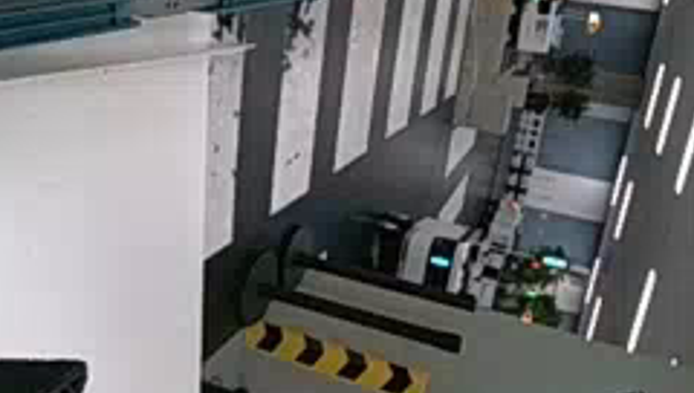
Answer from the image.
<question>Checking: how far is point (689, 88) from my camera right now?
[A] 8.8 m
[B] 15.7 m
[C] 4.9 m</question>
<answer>[A] 8.8 m</answer>
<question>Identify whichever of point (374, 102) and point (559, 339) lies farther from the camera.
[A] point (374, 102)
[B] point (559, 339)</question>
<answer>[A] point (374, 102)</answer>
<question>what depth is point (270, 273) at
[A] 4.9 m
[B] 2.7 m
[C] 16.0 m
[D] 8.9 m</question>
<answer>[B] 2.7 m</answer>
